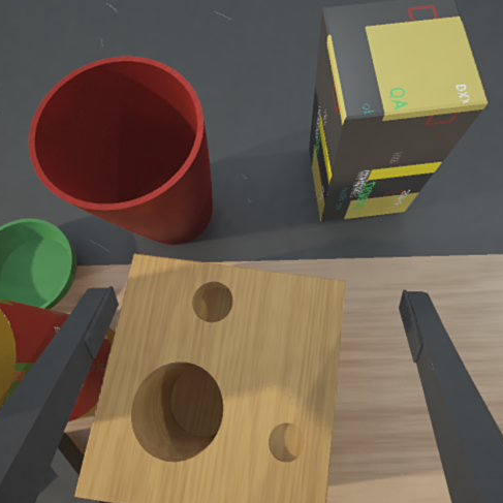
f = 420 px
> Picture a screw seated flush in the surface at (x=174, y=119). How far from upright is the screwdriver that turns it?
83 degrees
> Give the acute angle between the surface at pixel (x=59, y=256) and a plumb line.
90 degrees
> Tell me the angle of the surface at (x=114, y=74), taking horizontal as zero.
85 degrees
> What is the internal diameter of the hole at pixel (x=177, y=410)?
3cm
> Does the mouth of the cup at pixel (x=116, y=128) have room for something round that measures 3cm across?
Yep
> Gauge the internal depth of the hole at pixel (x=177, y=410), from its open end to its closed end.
5cm
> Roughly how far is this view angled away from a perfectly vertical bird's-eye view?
16 degrees
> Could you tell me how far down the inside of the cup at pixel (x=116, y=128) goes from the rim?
8cm
